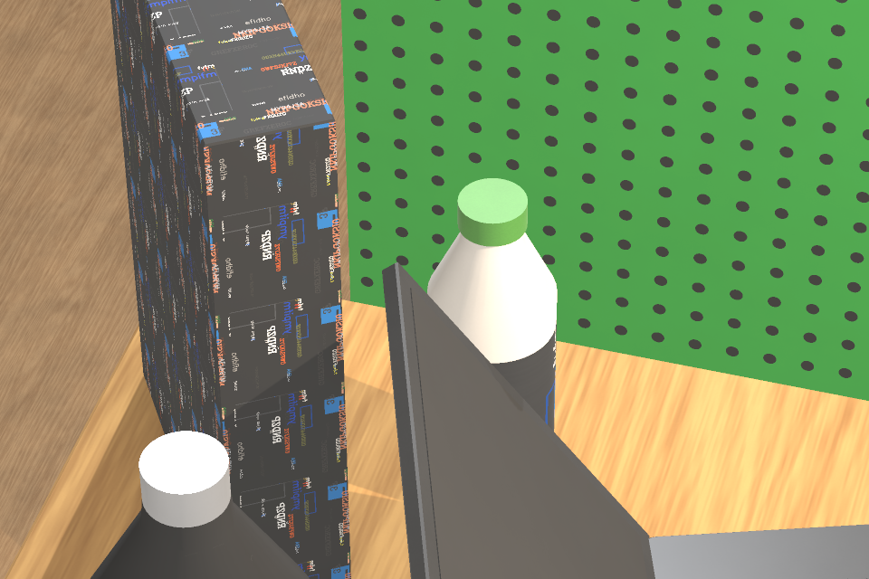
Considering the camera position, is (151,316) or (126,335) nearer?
(151,316)

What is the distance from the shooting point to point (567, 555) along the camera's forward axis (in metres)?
1.42

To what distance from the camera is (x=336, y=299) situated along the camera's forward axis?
1.38m

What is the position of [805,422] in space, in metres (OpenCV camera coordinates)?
(0.174, 0.063, 1.594)

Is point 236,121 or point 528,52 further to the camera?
point 528,52

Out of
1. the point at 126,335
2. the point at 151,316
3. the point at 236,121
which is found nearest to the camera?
the point at 236,121

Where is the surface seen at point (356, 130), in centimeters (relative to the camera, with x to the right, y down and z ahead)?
(-4.6, -9.4, 200.9)

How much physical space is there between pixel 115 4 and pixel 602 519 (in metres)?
0.31

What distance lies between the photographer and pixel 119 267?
2.93m

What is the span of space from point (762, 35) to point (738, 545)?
1.450 ft

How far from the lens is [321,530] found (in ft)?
4.80

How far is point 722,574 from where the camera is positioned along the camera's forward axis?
1506 mm

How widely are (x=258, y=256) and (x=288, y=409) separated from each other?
0.287ft

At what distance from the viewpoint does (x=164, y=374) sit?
5.079 feet

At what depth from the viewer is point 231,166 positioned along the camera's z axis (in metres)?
1.32

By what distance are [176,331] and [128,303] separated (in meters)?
1.42

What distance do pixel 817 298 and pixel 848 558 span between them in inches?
19.48

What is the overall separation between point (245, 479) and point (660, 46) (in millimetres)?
559

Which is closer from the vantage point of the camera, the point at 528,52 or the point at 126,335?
the point at 528,52

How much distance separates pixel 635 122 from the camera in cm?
194.4

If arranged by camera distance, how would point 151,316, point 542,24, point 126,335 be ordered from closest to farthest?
point 151,316
point 542,24
point 126,335

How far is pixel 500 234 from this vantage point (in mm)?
1446

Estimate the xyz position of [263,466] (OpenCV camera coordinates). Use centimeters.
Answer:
(-7.2, 7.4, 142.8)
